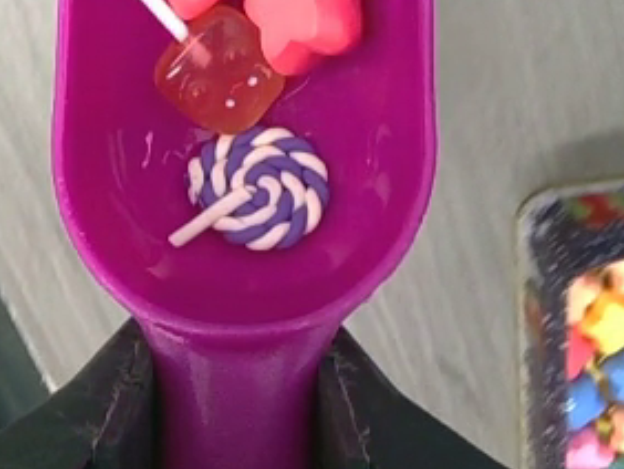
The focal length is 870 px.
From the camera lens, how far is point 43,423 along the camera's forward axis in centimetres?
9.2

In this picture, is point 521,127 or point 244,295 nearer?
point 244,295

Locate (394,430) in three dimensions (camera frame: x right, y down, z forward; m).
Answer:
(0.009, 0.021, 0.093)

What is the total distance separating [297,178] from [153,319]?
1.28 inches

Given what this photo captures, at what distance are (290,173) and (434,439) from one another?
5.3cm

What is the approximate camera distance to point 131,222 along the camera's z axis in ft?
0.413

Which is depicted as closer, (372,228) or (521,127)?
(372,228)

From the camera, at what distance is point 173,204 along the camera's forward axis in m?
0.132

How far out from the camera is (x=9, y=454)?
0.082 metres

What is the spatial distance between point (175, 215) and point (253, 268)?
16mm

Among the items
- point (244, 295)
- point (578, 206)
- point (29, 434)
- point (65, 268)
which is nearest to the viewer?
point (29, 434)

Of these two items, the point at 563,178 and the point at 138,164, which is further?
the point at 563,178

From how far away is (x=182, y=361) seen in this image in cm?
11.7

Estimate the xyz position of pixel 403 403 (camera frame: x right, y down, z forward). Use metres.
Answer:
(0.011, 0.020, 0.102)

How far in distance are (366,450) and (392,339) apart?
0.783 ft

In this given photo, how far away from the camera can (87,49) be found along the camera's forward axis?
127mm

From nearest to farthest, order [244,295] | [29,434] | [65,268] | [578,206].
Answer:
[29,434] → [244,295] → [578,206] → [65,268]

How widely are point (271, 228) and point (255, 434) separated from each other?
0.031 meters

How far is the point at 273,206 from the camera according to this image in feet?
0.427

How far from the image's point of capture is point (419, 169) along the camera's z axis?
12.2 centimetres

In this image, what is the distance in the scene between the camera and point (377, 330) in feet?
1.057

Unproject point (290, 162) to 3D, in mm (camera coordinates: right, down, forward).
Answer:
(-3, -11, 132)

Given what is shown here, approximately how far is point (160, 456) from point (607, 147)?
0.735 ft
